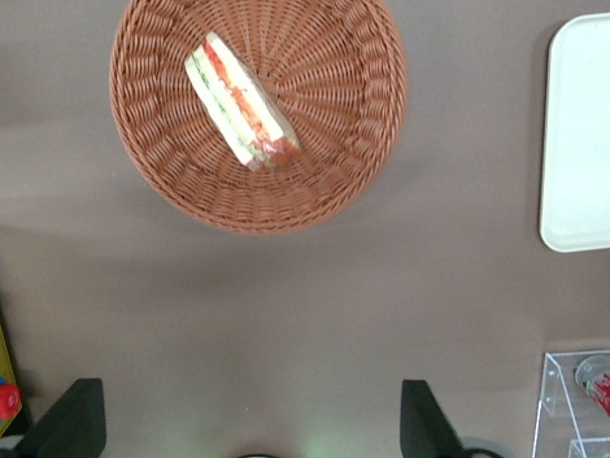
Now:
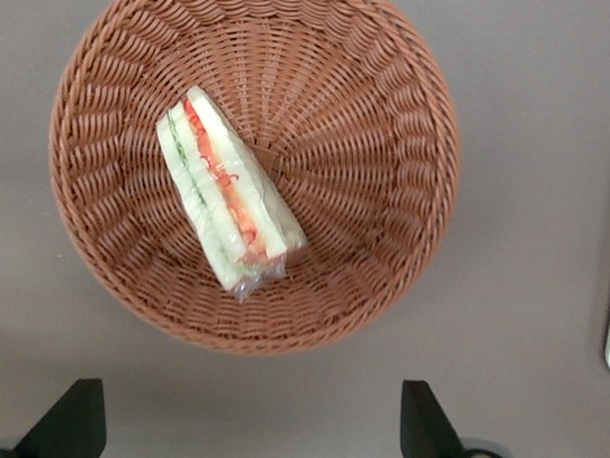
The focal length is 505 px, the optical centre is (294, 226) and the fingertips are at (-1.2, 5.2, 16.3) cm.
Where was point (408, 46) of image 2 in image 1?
out of view
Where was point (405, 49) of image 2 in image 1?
out of view
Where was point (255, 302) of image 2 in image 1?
[264, 198]
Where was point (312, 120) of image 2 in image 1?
[298, 53]
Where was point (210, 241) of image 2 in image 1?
[230, 134]
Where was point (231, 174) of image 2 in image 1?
[242, 89]
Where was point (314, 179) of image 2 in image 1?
[303, 99]
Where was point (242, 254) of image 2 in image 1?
[253, 138]
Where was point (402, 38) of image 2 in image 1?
out of view
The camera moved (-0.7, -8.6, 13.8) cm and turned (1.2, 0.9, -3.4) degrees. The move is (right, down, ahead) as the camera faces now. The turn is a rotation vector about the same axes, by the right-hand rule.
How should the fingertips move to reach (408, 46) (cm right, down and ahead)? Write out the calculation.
In image 1: out of view, so can't triangulate
Depth by eye ≈ 33.2 cm
Right of the camera = (x - centre x) × depth / focal length = (408 - 294) × 33.2 / 505 = 7.5 cm
Down from the camera = (y - centre y) × depth / focal length = (46 - 226) × 33.2 / 505 = -11.8 cm
From the fingertips = (right, down, depth) - fingertips = (7.5, -11.8, 33.2) - (-1.2, 5.2, 16.3) = (8.7, -17.0, 16.9) cm
Between the fingers? no
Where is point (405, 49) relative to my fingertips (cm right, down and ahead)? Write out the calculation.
In image 1: out of view, so can't triangulate
Depth by eye ≈ 33.0 cm
Right of the camera = (x - centre x) × depth / focal length = (405 - 294) × 33.0 / 505 = 7.3 cm
Down from the camera = (y - centre y) × depth / focal length = (49 - 226) × 33.0 / 505 = -11.6 cm
From the fingertips = (right, down, depth) - fingertips = (7.3, -11.6, 33.0) - (-1.2, 5.2, 16.3) = (8.5, -16.8, 16.7) cm
Between the fingers? no
